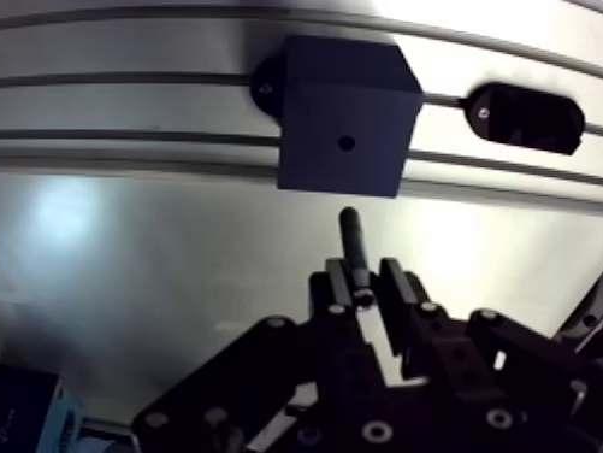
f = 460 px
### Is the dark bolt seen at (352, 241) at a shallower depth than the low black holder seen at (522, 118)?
yes

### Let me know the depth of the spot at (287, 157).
The spot at (287, 157) sits about 0.265 m away.

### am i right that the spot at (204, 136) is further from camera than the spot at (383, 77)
yes

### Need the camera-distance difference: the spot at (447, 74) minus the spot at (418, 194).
Roughly -0.065 m.

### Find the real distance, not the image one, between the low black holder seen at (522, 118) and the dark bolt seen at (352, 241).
They're about 0.182 m apart.

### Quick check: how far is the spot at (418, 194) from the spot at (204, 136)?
The distance is about 0.174 m.

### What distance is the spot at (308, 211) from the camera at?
Depth: 0.379 m.

